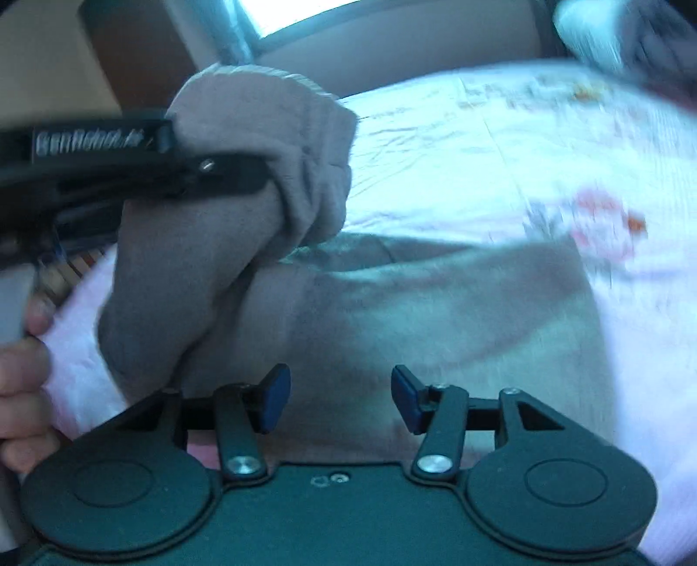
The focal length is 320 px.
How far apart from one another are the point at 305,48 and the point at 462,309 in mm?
1817

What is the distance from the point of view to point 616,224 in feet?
0.704

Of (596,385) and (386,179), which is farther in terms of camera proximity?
(386,179)

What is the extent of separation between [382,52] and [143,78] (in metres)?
1.665

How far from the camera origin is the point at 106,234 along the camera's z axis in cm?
13.9

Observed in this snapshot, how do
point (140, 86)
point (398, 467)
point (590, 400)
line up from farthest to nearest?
point (140, 86)
point (590, 400)
point (398, 467)

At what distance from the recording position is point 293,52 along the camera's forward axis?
1403 mm

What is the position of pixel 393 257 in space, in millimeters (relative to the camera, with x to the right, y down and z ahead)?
(44, -35, 277)

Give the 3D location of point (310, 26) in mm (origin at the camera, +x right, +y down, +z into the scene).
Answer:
(-169, -1456, 1287)

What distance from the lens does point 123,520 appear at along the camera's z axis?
35mm

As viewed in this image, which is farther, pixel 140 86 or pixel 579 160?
pixel 140 86

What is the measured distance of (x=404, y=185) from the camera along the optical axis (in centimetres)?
39.8

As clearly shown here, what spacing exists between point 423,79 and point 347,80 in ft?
2.249

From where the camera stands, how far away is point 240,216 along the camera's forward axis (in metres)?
0.153

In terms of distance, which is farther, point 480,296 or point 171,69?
point 171,69

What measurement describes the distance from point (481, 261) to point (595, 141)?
1.123ft

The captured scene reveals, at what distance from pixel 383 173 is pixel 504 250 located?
0.906ft

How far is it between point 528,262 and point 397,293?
4.05 inches

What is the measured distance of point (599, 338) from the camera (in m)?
0.156

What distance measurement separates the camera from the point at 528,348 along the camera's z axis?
0.176 meters

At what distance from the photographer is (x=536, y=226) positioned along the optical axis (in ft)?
0.843

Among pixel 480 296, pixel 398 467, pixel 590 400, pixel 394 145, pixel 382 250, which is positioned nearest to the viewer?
pixel 398 467

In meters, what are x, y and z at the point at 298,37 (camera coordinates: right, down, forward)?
(-0.236, -1.420, 1.340)
